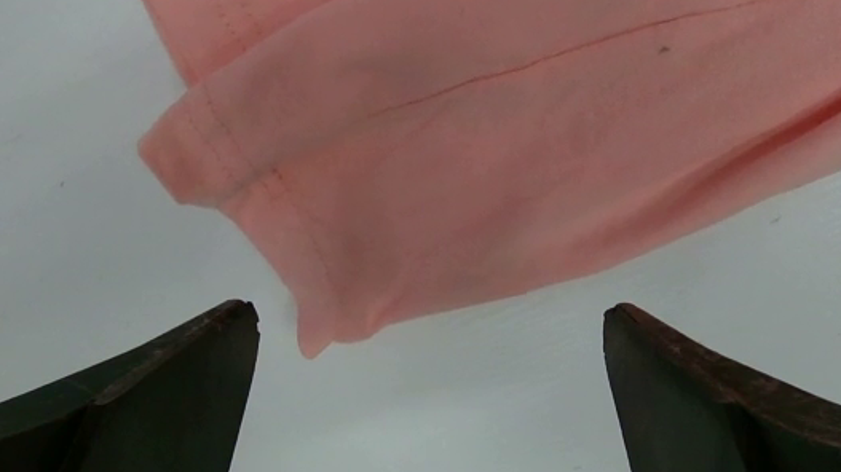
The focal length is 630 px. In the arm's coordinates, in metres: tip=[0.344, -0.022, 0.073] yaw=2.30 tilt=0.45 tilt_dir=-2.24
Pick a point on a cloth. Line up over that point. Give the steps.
Cloth: at (484, 72)
Going straight down, the gripper lands at: (448, 224)
Error right in the picture ≈ 0.010 m
Error up in the picture ≈ 0.047 m
Picture right, in the arm's axes = (cos(yaw), sin(yaw)) = (cos(2.30), sin(2.30)) = (-0.666, 0.746)
Picture up, in the arm's axes = (-sin(yaw), cos(yaw)) = (-0.746, -0.666)
Move = error right × picture right + error up × picture up = 0.010 × (-0.666, 0.746) + 0.047 × (-0.746, -0.666) = (-0.042, -0.024) m
Goal = tip + move = (0.344, -0.022) + (-0.042, -0.024) = (0.302, -0.046) m
Distance to move = √((-0.042)² + (-0.024)²) = 0.048 m
Lined up to begin with (within 0.02 m)? 0.048 ≥ 0.02, so no
